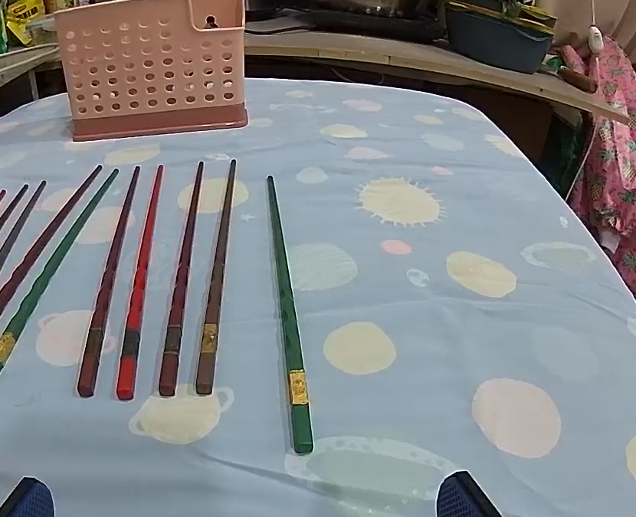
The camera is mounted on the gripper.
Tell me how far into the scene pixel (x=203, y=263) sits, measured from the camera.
Roughly 27.6 cm.

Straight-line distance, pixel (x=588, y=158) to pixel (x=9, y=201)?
The distance is about 102.5 cm.

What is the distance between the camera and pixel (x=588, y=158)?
Pixel (x=588, y=158) sits about 89.6 cm away.

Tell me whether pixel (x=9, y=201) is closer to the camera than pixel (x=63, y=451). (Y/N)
N

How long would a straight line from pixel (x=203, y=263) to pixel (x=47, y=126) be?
It's about 36.8 cm.

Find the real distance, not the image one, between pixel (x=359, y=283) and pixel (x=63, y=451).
Around 17.7 cm.

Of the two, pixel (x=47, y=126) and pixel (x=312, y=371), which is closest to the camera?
Pixel (x=312, y=371) is nearer the lens.

